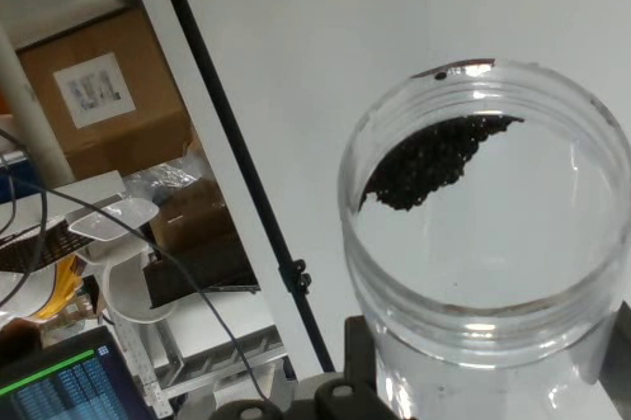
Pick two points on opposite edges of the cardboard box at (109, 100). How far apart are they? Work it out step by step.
True size ≈ 23.7 cm
Endpoints: (80, 29), (138, 169)
Apparent size = √((138 - 80)² + (169 - 29)²) = 152 px
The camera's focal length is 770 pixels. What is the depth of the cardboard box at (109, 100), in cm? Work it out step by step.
Depth = focal length × true size / apparent size = 770 × 23.7 / 152 = 120.1 cm
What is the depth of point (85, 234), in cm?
153.5
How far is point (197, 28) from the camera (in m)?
0.895
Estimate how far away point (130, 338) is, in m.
2.187
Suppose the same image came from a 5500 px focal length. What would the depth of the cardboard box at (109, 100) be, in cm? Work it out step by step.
Depth = focal length × true size / apparent size = 5500 × 23.7 / 152 = 857.6 cm
